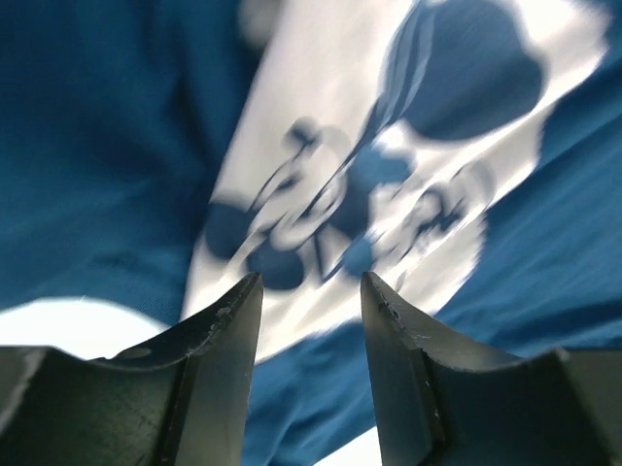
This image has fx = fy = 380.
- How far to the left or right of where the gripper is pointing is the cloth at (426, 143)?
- My estimate is 5.1cm right.
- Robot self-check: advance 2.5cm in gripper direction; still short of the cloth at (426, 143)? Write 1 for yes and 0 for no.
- 1
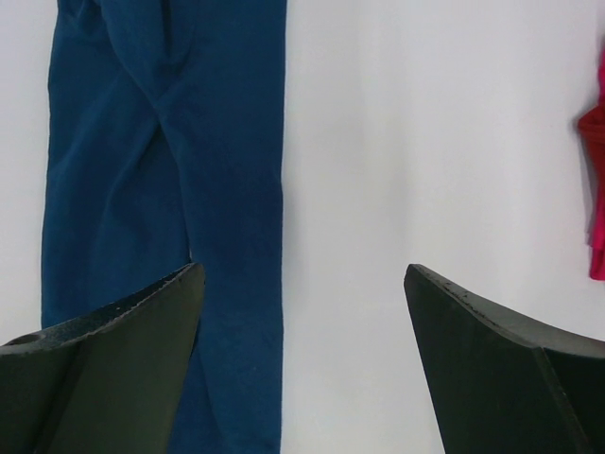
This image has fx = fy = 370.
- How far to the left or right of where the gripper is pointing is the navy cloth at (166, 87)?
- My estimate is 9.8cm left.
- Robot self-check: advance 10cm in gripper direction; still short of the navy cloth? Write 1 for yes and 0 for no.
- 1
